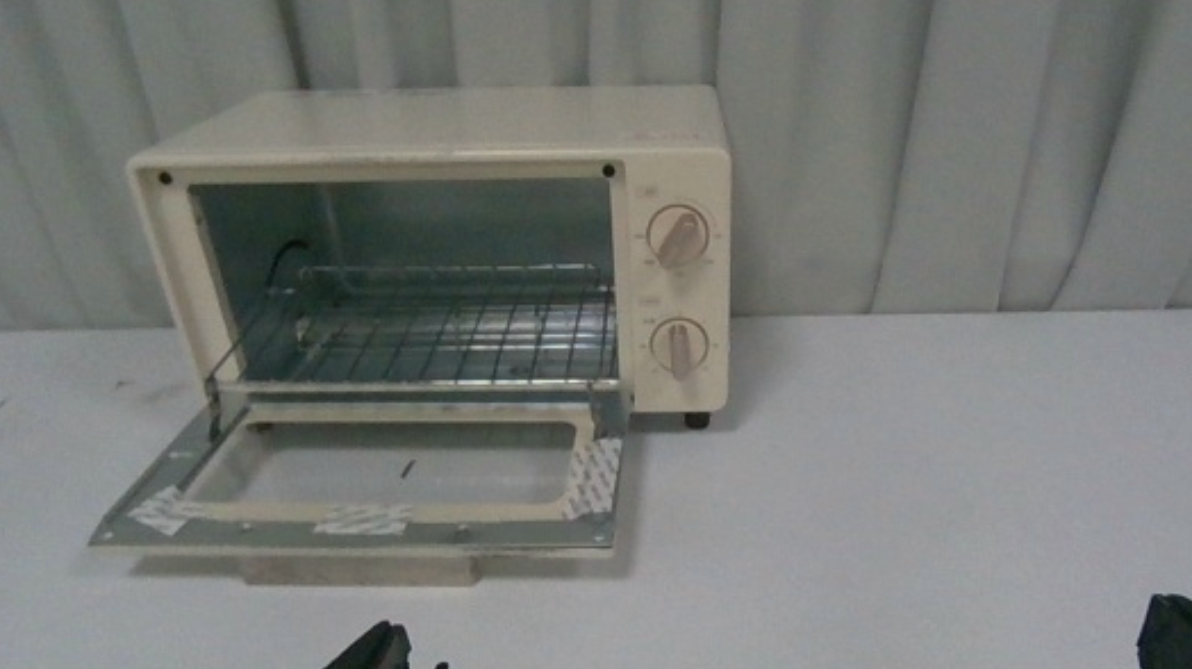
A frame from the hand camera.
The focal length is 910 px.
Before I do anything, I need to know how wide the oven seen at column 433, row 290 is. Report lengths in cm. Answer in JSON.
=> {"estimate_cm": 34.6}
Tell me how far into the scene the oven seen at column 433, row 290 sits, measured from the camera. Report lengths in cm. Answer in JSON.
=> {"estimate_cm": 75.4}
